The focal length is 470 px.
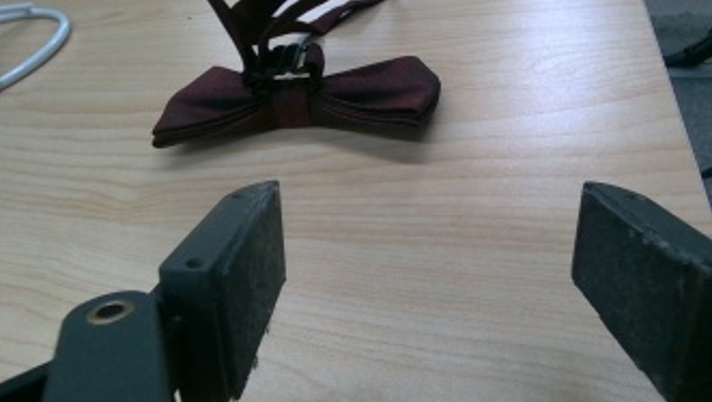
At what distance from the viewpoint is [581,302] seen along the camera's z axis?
126 millimetres

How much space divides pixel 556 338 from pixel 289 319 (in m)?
0.076

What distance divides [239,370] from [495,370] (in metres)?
0.071

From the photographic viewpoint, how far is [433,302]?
0.444 feet

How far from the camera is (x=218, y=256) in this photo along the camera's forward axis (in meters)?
0.072

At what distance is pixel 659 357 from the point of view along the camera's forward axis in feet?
0.234

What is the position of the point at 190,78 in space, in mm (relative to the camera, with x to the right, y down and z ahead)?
(-88, -65, 254)

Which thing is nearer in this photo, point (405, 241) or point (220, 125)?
point (405, 241)

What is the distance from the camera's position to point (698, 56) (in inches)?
42.93

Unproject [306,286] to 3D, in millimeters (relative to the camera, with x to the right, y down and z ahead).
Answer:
(-15, 27, 148)

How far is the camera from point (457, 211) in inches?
6.11

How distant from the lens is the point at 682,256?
0.066 m

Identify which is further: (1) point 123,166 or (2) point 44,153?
(2) point 44,153

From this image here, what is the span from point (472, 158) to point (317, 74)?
0.074 metres

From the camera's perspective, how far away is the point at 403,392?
120mm

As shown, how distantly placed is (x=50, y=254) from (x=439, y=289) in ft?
0.478

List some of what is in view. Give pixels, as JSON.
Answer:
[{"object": "bow tie", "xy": [295, 95]}]

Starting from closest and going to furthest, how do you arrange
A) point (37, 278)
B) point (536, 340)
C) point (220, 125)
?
point (536, 340)
point (37, 278)
point (220, 125)
